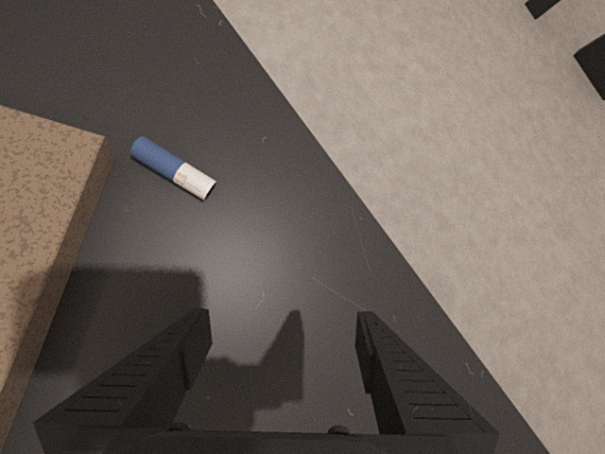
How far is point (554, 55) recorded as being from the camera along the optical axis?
1.870m

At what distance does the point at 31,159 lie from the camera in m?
0.139

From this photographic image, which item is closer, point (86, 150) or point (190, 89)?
point (86, 150)

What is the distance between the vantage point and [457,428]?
2.63 inches

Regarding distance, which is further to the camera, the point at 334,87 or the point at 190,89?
the point at 334,87

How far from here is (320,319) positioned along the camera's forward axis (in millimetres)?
199

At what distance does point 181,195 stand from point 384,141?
1.184 m

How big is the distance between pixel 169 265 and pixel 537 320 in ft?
5.630

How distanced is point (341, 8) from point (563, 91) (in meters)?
1.595

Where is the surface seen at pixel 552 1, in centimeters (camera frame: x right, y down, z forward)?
(155.4, -140.2, 176.5)

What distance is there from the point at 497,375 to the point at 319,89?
1406 mm

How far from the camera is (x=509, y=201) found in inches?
56.49

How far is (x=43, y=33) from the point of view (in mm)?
174

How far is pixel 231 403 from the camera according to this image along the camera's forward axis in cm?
17.0

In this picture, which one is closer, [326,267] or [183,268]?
[183,268]

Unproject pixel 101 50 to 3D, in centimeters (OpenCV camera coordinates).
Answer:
(-13.0, -11.4, 18.3)

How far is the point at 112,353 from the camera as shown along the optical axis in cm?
15.5
